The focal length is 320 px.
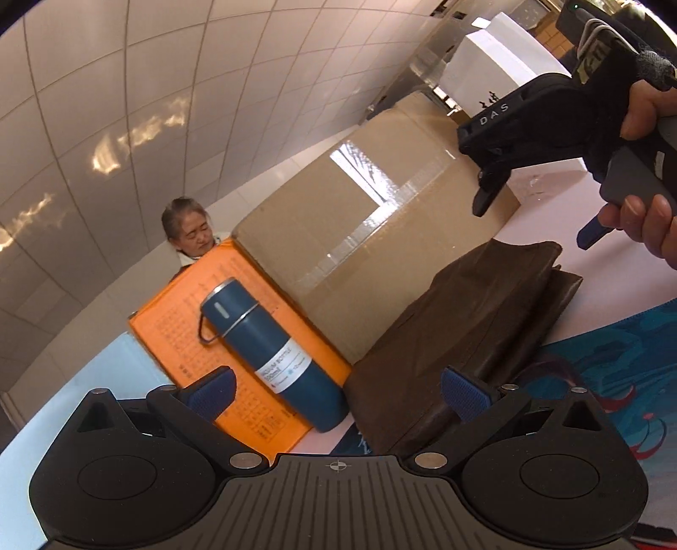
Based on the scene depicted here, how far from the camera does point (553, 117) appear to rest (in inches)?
5.20

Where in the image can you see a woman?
(188, 229)

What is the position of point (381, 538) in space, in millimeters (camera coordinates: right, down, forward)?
(7, 40, 39)

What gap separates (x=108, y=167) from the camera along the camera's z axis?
1.844m

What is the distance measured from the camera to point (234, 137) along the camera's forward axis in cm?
306.6

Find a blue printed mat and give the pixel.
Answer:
(614, 351)

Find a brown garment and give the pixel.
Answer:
(461, 334)

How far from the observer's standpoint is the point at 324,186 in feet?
1.481

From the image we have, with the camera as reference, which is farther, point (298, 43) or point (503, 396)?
point (298, 43)

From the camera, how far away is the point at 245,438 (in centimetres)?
39.2

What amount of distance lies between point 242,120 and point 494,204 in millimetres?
3202

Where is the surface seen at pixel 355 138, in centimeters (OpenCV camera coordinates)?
(2.5, -24.5, 46.4)

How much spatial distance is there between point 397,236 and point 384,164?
0.117 meters

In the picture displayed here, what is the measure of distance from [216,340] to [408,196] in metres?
0.357

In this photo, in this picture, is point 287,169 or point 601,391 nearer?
point 601,391

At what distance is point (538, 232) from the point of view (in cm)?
34.5

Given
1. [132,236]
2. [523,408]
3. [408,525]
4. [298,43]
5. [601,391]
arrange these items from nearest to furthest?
[408,525] → [523,408] → [601,391] → [298,43] → [132,236]

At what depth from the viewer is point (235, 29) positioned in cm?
161.8

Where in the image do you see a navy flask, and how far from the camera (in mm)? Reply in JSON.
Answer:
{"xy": [271, 351], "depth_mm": 376}

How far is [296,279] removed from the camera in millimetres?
440

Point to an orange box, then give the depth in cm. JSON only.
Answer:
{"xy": [169, 339], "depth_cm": 39.1}

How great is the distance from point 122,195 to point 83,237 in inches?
21.52
